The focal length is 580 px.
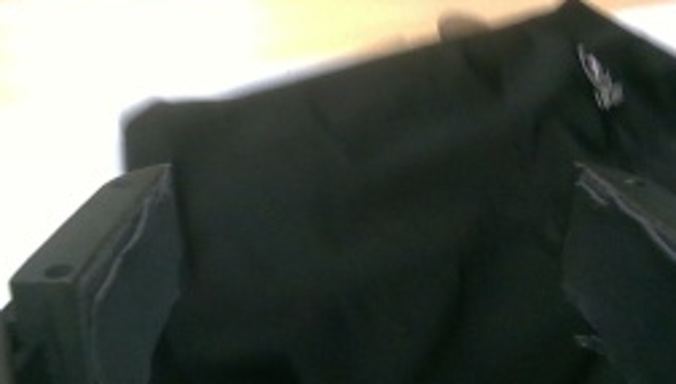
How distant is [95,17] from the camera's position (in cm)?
28.8

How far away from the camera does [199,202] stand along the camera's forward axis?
0.690 ft

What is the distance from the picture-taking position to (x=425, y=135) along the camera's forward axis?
262 mm

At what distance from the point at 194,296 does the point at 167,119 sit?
0.076 metres

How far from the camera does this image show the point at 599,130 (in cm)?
29.5

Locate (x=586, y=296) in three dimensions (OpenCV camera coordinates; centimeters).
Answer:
(4.1, 1.7, 9.8)

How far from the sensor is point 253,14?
32.4cm

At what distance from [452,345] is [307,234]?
63mm

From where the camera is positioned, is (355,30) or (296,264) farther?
(355,30)

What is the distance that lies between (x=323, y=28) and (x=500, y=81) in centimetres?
10.6

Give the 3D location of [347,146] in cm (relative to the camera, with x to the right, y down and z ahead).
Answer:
(0.4, -1.9, 24.3)

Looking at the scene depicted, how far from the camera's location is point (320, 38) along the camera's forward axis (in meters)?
0.327

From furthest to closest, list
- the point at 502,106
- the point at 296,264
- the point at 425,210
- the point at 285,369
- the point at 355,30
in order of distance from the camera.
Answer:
the point at 355,30, the point at 502,106, the point at 425,210, the point at 296,264, the point at 285,369

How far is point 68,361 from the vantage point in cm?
6.7

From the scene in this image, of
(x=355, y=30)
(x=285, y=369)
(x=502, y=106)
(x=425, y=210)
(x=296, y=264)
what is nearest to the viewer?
(x=285, y=369)

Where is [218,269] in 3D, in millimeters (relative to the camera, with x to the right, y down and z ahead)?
(-40, 26, 196)

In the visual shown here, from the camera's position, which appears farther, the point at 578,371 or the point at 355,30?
the point at 355,30

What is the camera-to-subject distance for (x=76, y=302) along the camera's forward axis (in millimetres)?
66

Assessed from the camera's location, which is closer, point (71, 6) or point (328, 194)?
point (328, 194)

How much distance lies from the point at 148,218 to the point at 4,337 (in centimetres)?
2.8

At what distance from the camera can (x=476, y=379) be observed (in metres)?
0.201

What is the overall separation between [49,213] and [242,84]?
104 mm

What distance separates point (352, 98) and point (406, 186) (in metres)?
0.048
